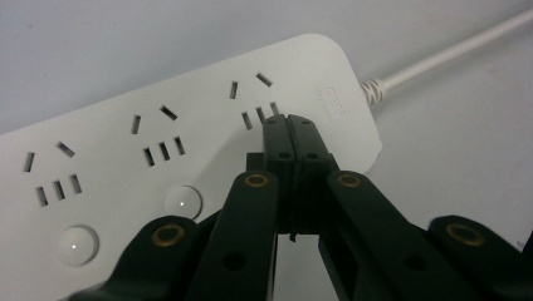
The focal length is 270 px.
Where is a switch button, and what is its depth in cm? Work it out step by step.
Location: (182, 202)
Endpoints: (164, 202), (201, 202)
Size in the image = 201 - 164 = 37 px
Actual size ~ 1.5 cm
Depth = focal length * actual size / size in the image = 270 * 1.5 / 37 = 10.9 cm
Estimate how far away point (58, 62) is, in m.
0.141
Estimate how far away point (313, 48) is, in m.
0.121
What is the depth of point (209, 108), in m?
0.114
